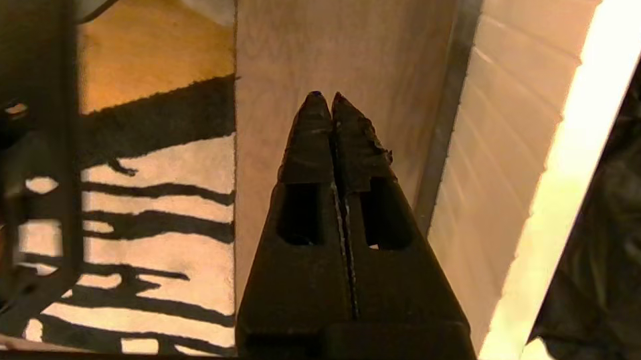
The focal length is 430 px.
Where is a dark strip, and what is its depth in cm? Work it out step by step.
Position in the image: (150, 223)
Opposite edges: (109, 224), (234, 228)
Span in the image = sqrt((234 - 109)^2 + (228 - 224)^2) = 125 px
Real span: about 21.1 cm
Depth = focal length * real span / span in the image = 430 * 21.1 / 125 = 72.6 cm
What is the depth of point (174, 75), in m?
0.60
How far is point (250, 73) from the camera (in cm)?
58.7
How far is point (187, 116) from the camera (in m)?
0.62
